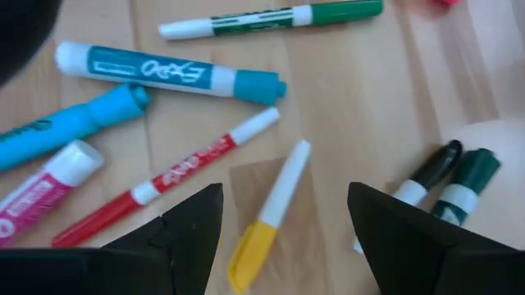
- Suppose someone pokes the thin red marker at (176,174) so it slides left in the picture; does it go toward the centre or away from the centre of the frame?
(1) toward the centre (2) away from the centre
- (2)
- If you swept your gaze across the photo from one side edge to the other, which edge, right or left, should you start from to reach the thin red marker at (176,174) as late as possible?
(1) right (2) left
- (1)
